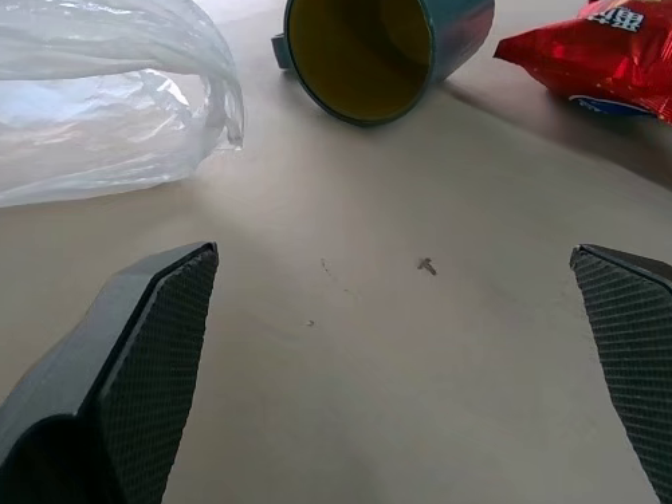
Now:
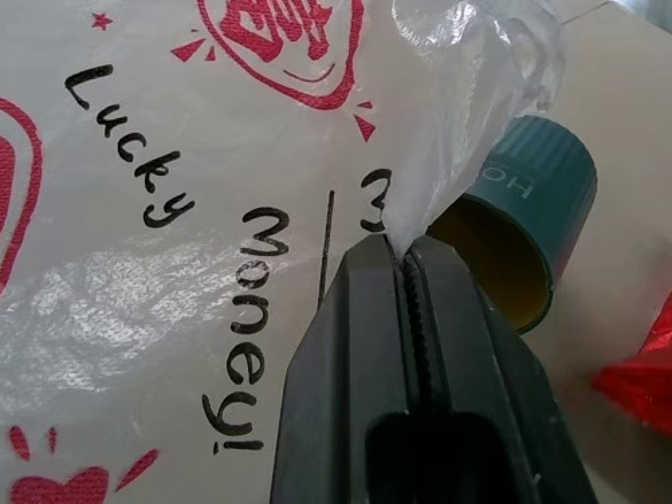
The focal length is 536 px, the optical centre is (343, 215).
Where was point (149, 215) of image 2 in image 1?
out of view
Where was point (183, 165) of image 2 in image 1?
out of view
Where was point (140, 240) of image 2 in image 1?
out of view
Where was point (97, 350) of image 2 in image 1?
out of view
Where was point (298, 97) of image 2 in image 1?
out of view
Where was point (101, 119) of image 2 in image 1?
out of view
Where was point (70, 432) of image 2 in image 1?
out of view
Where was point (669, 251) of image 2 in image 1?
hidden
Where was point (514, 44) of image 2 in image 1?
out of view
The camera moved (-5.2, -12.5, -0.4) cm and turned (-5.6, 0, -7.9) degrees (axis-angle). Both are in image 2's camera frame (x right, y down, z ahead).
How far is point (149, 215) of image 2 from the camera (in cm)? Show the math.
In image 1: out of view, so can't triangulate
Estimated depth ≈ 12.4 cm
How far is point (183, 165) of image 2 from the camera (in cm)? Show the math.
In image 1: out of view, so can't triangulate
Estimated depth ≈ 12.9 cm
